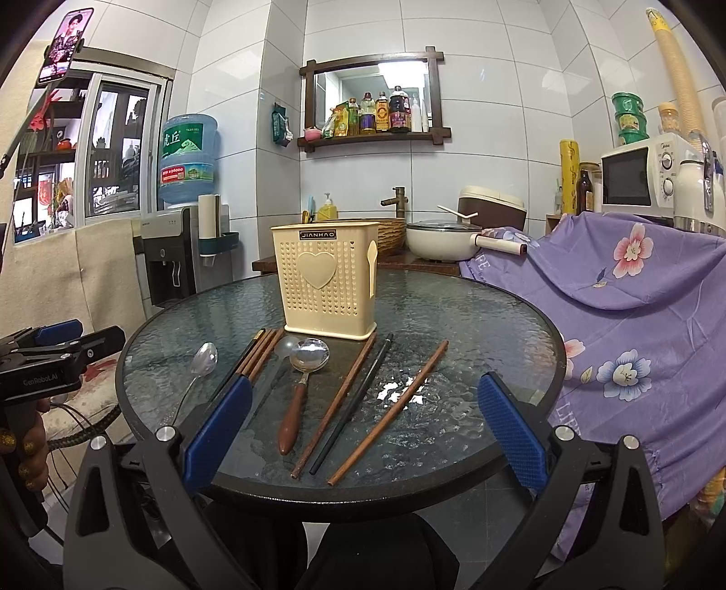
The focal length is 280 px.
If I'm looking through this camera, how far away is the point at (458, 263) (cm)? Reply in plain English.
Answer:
It's about 91.5 centimeters away.
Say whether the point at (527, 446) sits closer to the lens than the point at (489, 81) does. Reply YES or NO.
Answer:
YES
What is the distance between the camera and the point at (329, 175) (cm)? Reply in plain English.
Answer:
Roughly 136.3 centimeters from the viewpoint.
